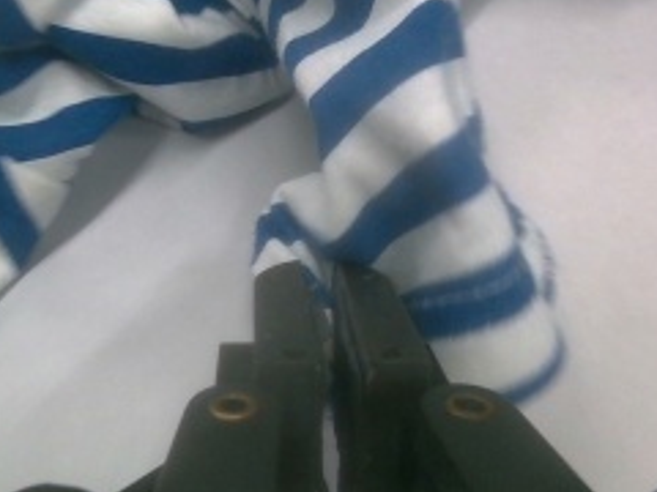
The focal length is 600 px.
Query: Nearer to camera: the surface at x=223, y=438, or the surface at x=138, y=239?
Result: The surface at x=223, y=438.
Query: What's the distance from my viewpoint to the surface at x=231, y=45? I need it in meters.
Result: Approx. 0.131 metres.
Query: Find the distance between the surface at x=494, y=132 and the camera. I need it in meters.
Result: Approx. 0.161 metres.
Query: The surface at x=50, y=9 or the surface at x=554, y=4: which one is nearer the camera?
Result: The surface at x=50, y=9.
Query: In the actual world, the surface at x=138, y=239 is how far from the surface at x=83, y=258? I need it in meters.
Result: Approx. 0.012 metres.
Query: How far from the camera would you say the surface at x=83, y=258 is? I need it in meters.
Result: Approx. 0.123 metres.
